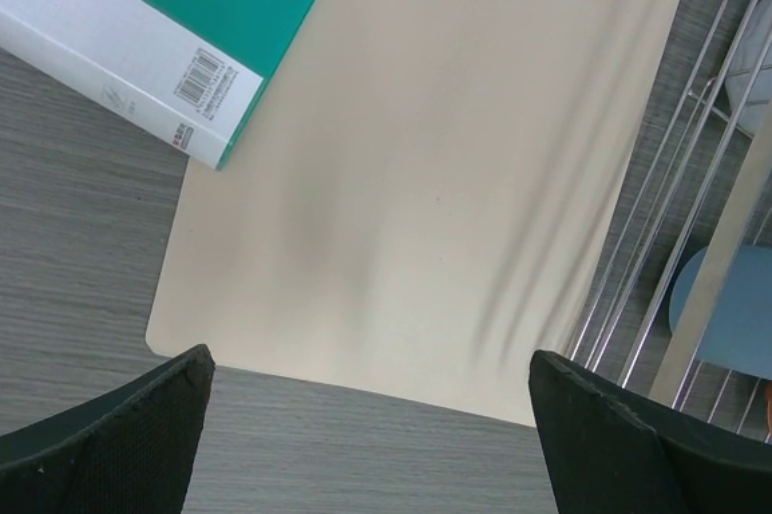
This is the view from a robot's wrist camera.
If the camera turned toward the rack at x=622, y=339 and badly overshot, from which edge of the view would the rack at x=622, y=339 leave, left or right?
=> left
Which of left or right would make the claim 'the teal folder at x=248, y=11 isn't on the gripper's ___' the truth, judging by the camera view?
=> right
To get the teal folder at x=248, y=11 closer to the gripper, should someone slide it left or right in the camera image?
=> right
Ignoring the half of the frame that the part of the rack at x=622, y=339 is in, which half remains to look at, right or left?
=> left
